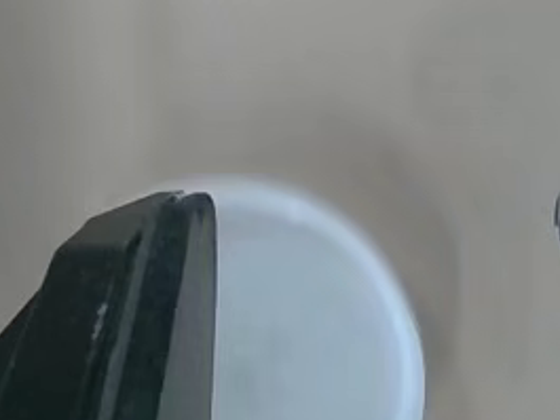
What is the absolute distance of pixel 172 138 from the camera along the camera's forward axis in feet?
0.456

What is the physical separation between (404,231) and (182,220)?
5.8cm

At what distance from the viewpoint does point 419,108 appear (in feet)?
0.445

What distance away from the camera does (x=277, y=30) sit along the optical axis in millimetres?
138

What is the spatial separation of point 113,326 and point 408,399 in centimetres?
7.3

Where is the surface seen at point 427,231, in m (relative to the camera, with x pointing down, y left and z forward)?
(0.003, -0.024, 0.134)

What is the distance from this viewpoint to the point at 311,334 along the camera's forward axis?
13.4 centimetres

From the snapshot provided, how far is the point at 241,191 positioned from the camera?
13.7 cm

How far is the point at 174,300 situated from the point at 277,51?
72 mm

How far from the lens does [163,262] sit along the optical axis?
3.06 inches

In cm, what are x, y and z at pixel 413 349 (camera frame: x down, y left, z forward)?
(2.1, -2.1, 13.1)

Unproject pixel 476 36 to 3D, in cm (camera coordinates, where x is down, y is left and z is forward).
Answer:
(-2.9, -3.2, 13.5)

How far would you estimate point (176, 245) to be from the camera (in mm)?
81

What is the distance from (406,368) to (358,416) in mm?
11

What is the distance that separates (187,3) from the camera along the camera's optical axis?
140mm

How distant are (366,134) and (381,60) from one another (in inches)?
0.50

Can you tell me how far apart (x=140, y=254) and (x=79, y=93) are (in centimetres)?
7.3

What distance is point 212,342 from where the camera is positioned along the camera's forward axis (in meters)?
0.098
